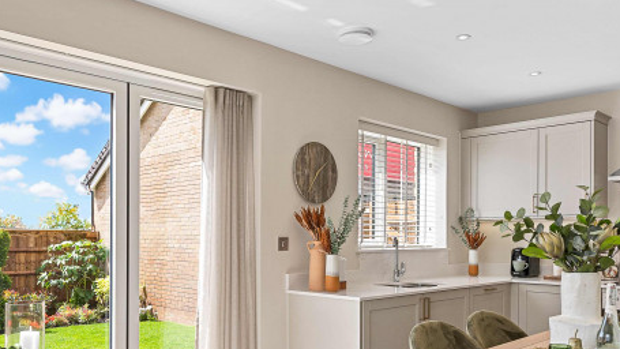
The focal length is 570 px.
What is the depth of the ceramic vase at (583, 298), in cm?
207.8
